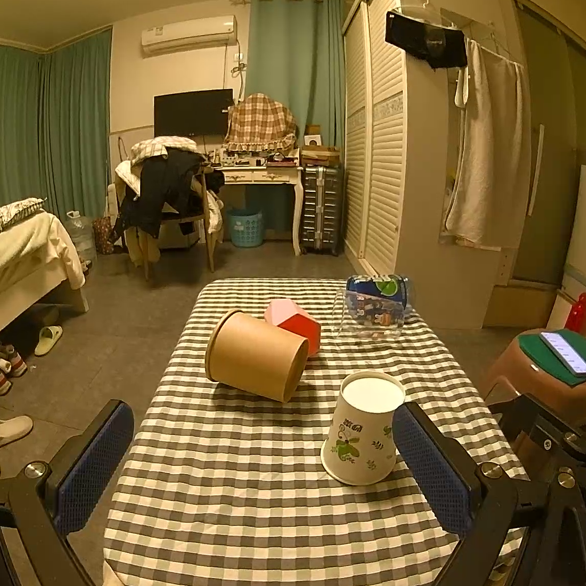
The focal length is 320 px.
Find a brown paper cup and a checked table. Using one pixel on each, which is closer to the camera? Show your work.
Brown paper cup: at (255, 355), depth ≈ 30.6 cm
Checked table: at (252, 484), depth ≈ 23.8 cm
Depths: 23.8 < 30.6
Closer: checked table
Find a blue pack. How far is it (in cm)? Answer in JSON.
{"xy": [379, 285], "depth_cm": 47.9}
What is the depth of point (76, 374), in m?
1.130
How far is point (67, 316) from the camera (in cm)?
156.7
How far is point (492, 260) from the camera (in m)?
1.256
